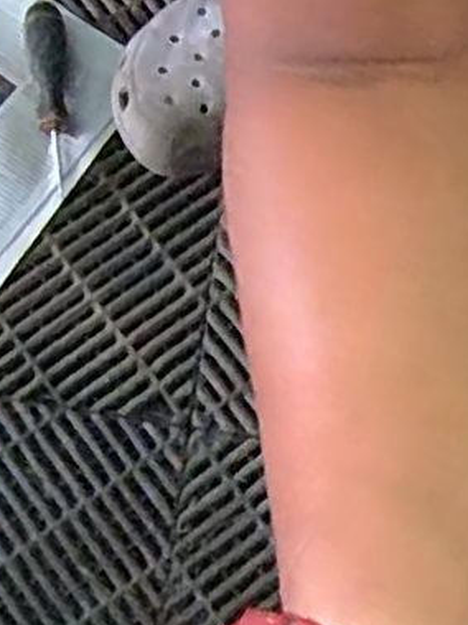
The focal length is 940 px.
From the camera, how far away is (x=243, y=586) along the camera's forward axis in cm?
62.9

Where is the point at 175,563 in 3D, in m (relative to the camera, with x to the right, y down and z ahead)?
(-0.040, 0.169, 0.630)

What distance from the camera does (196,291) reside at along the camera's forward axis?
2.224 ft

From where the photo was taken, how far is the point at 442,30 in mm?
307

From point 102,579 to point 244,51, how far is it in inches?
16.34

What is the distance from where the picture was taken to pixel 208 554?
634mm

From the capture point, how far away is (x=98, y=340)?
66.1 cm

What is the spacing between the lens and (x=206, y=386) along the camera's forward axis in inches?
26.04

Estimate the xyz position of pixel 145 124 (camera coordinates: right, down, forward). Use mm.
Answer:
(-62, -130, 652)

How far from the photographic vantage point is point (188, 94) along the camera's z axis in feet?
2.158

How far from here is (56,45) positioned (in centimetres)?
69.6

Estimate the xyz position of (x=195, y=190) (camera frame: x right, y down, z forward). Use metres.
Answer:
(-0.030, -0.090, 0.698)

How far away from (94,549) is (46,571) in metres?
0.035

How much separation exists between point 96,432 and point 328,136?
0.395 metres

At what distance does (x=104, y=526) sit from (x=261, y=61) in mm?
405

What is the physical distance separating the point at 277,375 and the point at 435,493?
0.207 feet

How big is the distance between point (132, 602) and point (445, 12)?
447 mm

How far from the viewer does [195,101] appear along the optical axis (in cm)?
65.7
